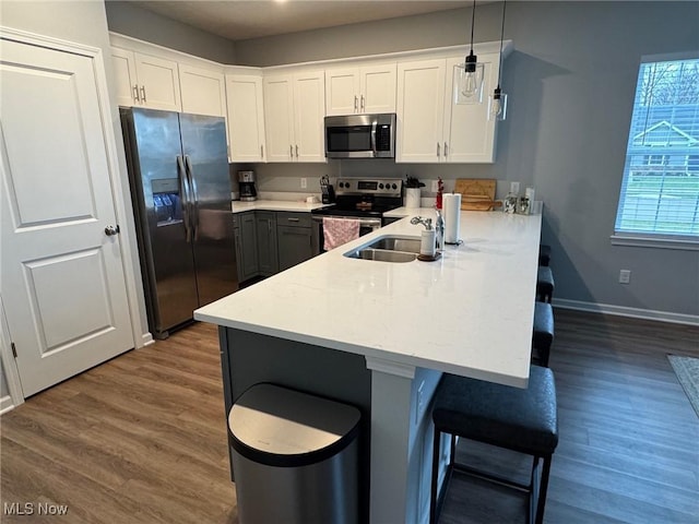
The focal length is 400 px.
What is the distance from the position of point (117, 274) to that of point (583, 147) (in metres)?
3.95

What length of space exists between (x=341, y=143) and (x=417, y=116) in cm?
81

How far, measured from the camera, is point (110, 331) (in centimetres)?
294

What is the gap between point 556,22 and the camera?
3371 mm

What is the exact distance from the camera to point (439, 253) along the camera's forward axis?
7.00ft

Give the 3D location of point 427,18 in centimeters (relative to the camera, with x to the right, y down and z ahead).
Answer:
(74, -232, 379)

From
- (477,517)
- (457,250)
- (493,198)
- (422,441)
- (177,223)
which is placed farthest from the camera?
(493,198)

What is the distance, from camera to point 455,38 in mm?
3723

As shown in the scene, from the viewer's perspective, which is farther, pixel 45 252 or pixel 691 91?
pixel 691 91

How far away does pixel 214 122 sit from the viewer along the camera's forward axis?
3.52 metres

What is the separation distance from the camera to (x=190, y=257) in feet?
11.2

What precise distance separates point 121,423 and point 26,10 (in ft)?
7.87

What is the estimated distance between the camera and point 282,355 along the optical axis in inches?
57.0

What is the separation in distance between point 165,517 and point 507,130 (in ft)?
12.4

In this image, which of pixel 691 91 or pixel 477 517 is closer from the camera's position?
pixel 477 517

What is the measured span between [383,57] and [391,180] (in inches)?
45.7

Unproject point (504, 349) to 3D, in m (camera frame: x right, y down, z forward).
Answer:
(0.42, 0.24, 1.09)

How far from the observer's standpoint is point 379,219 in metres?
3.68

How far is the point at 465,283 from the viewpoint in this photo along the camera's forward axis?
5.49ft

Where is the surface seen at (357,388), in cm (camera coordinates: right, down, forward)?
(3, 42, 132)

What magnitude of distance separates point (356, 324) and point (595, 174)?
322cm

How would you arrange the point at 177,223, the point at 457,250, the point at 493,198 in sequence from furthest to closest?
the point at 493,198 → the point at 177,223 → the point at 457,250

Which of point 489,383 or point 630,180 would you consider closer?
point 489,383
